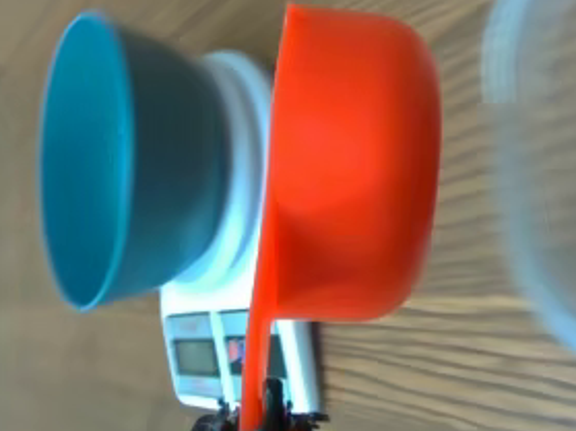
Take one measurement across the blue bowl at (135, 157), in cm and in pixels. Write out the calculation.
Real span: about 13.4 cm
Edge pixels: (133, 34), (133, 293)
Apparent span = 293 - 34 = 259 px
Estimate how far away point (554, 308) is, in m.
0.162
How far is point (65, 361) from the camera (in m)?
0.738
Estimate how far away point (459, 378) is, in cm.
28.0
